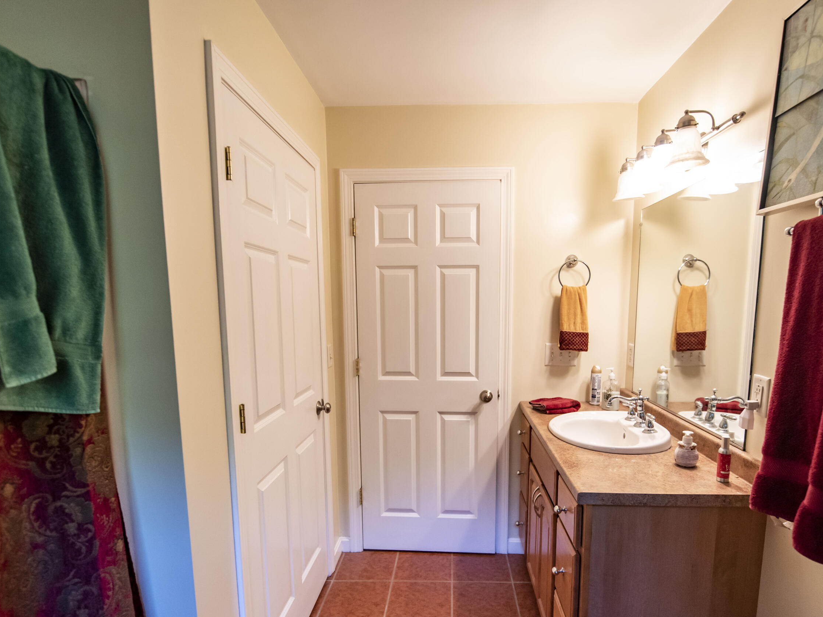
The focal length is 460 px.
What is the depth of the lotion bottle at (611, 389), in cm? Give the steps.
Endpoints: (612, 368), (608, 409)
Actual size ≈ 21.1 cm
Size in the image = √((612 - 608)² + (409 - 368)²) = 41 px
Depth = focal length · actual size / size in the image = 460 · 21.1 / 41 = 236.7 cm
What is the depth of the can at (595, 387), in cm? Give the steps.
Endpoints: (596, 364), (595, 405)
Actual size ≈ 21.4 cm
Size in the image = √((596 - 595)² + (405 - 364)²) = 41 px
Depth = focal length · actual size / size in the image = 460 · 21.4 / 41 = 240.1 cm
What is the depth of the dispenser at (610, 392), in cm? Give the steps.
Endpoints: (612, 368), (608, 410)
Actual size ≈ 21.1 cm
Size in the image = √((612 - 608)² + (410 - 368)²) = 42 px
Depth = focal length · actual size / size in the image = 460 · 21.1 / 42 = 231.1 cm
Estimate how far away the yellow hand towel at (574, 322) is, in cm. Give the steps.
Endpoints: (574, 286), (573, 350)
Actual size ≈ 33.1 cm
Size in the image = √((574 - 573)² + (350 - 286)²) = 64 px
Depth = focal length · actual size / size in the image = 460 · 33.1 / 64 = 237.9 cm
